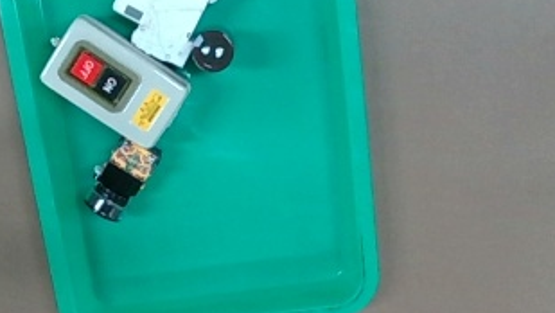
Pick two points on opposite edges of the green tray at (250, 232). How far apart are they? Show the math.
Actual size ≈ 26.0 cm
Edges: (27, 145), (364, 101)
Apparent size = √((364 - 27)² + (145 - 101)²) = 340 px
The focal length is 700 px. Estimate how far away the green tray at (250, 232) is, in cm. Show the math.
Depth = focal length × actual size / apparent size = 700 × 26.0 / 340 = 53.5 cm
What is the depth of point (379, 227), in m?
0.58
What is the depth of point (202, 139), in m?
0.57
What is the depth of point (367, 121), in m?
0.54
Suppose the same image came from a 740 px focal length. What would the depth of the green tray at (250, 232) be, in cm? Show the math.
Depth = focal length × actual size / apparent size = 740 × 26.0 / 340 = 56.6 cm
